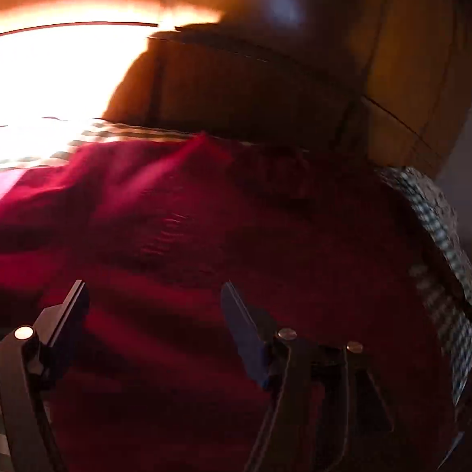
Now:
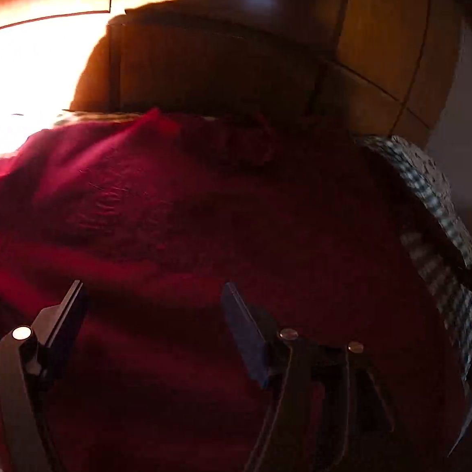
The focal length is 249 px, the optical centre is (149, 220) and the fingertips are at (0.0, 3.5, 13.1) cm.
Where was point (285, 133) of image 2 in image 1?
[316, 165]
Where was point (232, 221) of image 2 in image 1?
[267, 250]
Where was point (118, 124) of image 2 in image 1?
[166, 144]
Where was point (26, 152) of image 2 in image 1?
[80, 166]
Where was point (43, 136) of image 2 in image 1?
[95, 150]
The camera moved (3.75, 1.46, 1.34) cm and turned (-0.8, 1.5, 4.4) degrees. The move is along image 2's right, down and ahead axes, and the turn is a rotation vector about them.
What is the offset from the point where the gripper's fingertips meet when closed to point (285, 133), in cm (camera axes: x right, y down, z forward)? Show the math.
In image 1: (316, 165)
Lens distortion: too large to triangulate
Estimated depth ≈ 25.0 cm
Right of the camera ≈ 16.2 cm
Down from the camera ≈ -10.3 cm
Offset = (right, down, depth) - fingertips = (16.2, -10.3, 25.0) - (0.0, 3.5, 13.1) = (16.2, -13.8, 11.9) cm
Between the fingers? no
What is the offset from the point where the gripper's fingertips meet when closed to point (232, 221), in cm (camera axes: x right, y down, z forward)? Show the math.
In image 1: (267, 250)
Lens distortion: too large to triangulate
Estimated depth ≈ 16.2 cm
Right of the camera ≈ 5.6 cm
Down from the camera ≈ 0.1 cm
Offset = (right, down, depth) - fingertips = (5.6, 0.1, 16.2) - (0.0, 3.5, 13.1) = (5.6, -3.4, 3.1) cm
Between the fingers? no
